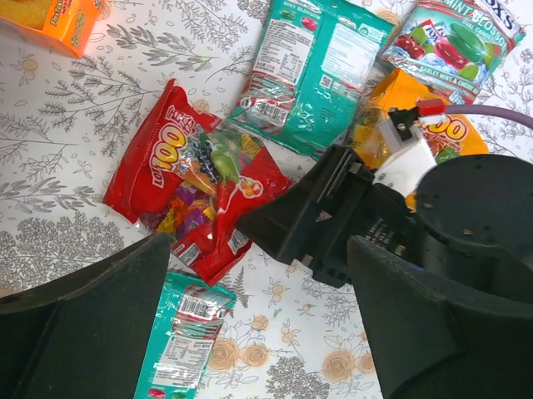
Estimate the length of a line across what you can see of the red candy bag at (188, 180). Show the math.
True size ~ 12.5 cm
Edge pixels: (132, 142), (240, 216)
Size in the image = sqrt((240 - 132)**2 + (216 - 142)**2) = 131 px
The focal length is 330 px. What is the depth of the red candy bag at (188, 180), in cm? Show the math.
Distance = focal length * true size / size in the image = 330 * 12.5 / 131 = 31.5 cm
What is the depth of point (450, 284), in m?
0.089
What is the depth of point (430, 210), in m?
0.158
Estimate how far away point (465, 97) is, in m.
0.375
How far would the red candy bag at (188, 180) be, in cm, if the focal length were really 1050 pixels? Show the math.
Distance = focal length * true size / size in the image = 1050 * 12.5 / 131 = 100.2 cm
